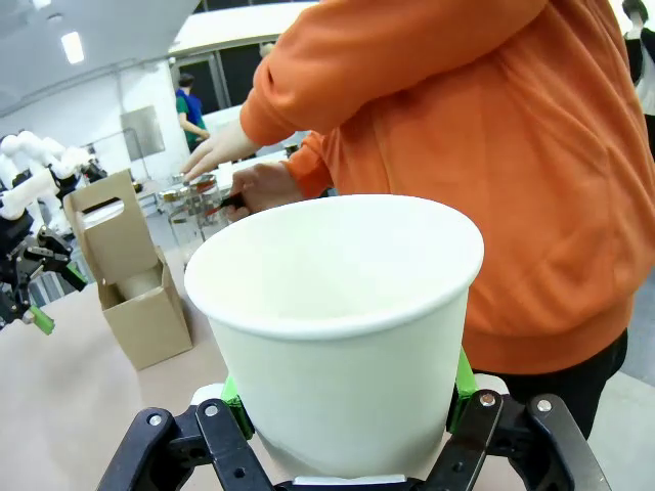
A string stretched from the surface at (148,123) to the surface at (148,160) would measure sixty-two centimetres.
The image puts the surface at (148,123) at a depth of five hundred forty-two centimetres.
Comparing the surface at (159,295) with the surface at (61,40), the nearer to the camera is the surface at (159,295).
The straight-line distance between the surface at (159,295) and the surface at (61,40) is four hundred fifteen centimetres.
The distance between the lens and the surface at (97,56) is three hundred ninety centimetres.
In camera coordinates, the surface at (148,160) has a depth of five hundred fifty-eight centimetres.
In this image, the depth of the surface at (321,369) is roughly seven centimetres.
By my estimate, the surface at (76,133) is four hundred seventy-five centimetres from the camera.
